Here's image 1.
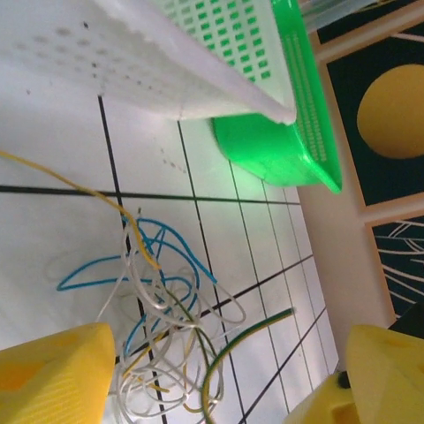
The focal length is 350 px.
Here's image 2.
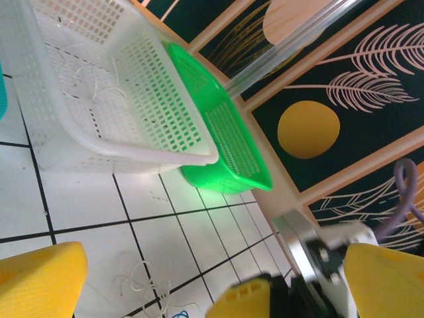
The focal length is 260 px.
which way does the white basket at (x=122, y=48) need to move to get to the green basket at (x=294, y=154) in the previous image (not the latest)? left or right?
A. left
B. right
B. right
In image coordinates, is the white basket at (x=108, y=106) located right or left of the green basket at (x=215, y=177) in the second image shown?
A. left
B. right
A. left
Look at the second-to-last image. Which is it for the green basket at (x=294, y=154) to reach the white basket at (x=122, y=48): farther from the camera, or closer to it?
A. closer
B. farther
A. closer
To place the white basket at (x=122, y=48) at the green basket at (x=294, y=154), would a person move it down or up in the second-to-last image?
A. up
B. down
B. down
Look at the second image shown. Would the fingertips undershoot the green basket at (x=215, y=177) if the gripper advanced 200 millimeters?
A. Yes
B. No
A. Yes
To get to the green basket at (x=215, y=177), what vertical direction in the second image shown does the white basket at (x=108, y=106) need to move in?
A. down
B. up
A. down
